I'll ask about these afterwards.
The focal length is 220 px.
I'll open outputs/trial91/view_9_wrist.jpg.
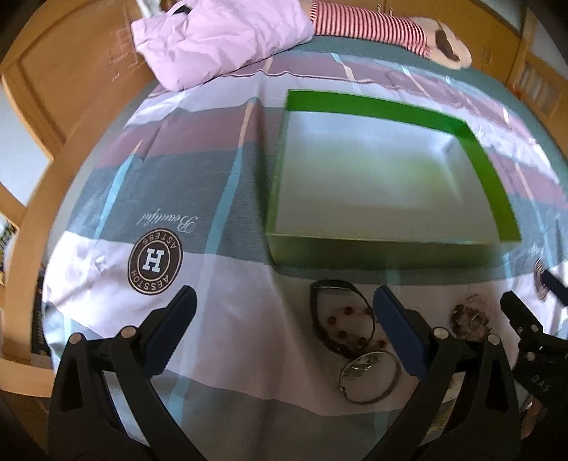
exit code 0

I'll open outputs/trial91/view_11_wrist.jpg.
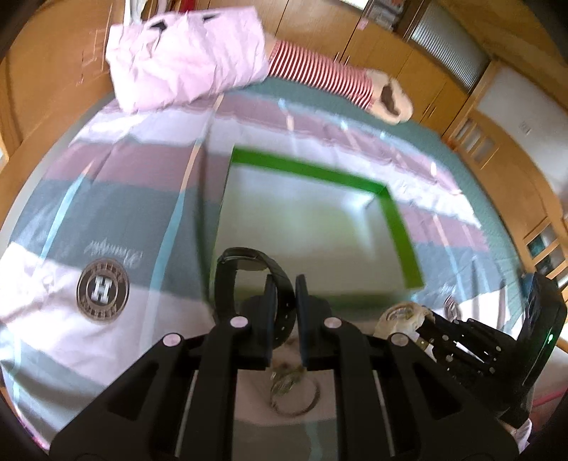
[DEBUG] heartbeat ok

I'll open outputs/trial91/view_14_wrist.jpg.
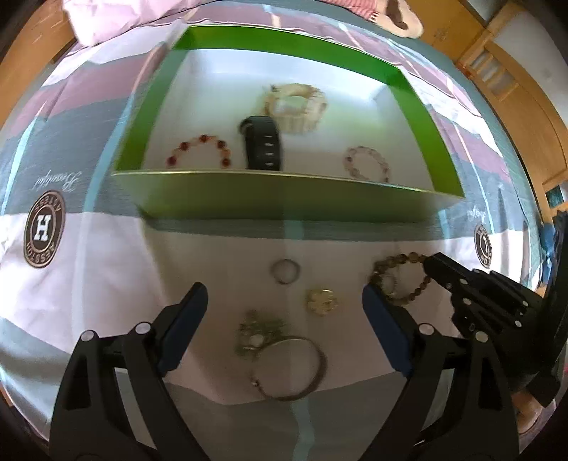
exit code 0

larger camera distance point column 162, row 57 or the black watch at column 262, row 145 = Point column 162, row 57.
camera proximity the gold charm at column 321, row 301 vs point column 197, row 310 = Point column 197, row 310.
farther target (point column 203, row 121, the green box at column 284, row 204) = Point column 203, row 121.
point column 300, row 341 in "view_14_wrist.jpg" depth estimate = 6.1 inches.
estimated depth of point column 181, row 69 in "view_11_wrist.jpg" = 15.7 inches.
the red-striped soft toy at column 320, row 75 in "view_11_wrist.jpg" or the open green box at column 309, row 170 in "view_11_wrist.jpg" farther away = The red-striped soft toy.
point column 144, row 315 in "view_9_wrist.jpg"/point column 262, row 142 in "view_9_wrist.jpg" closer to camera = Point column 144, row 315 in "view_9_wrist.jpg".
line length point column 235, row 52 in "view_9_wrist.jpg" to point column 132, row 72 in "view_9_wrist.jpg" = 11.0 inches.
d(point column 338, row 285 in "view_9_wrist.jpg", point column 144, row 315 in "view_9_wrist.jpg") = 8.2 inches.
